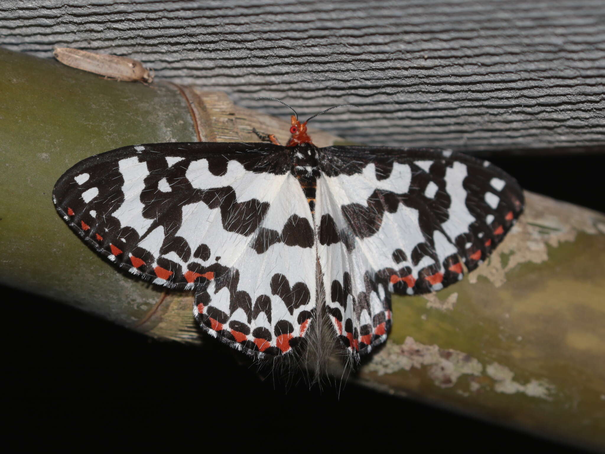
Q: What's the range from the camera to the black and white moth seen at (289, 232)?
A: The estimated depth of the black and white moth seen at (289, 232) from the camera is 82 mm.
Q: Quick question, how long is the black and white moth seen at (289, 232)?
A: The real-world length of the black and white moth seen at (289, 232) comes to approximately 56 mm.
